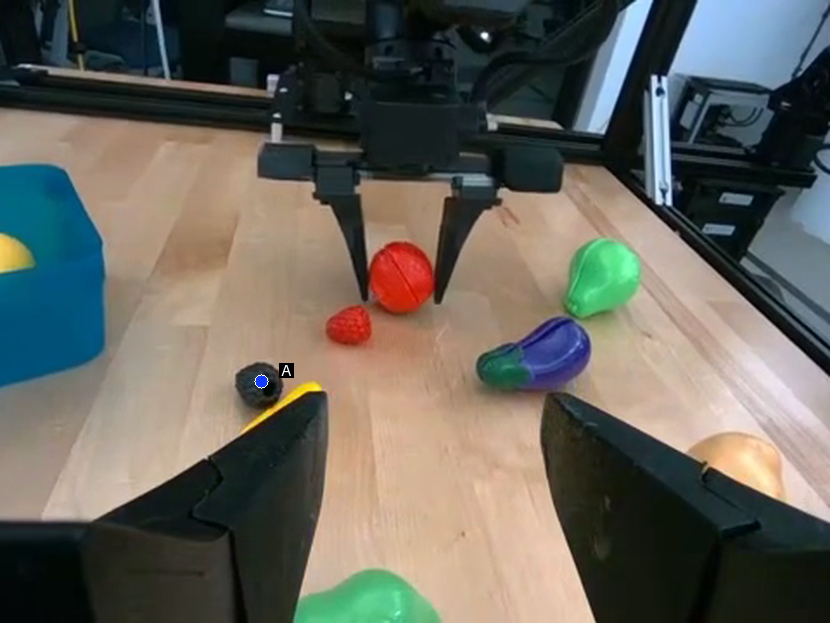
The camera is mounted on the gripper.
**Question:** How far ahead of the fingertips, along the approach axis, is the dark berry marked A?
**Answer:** 15.4cm

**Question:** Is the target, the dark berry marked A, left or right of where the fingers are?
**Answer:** Left

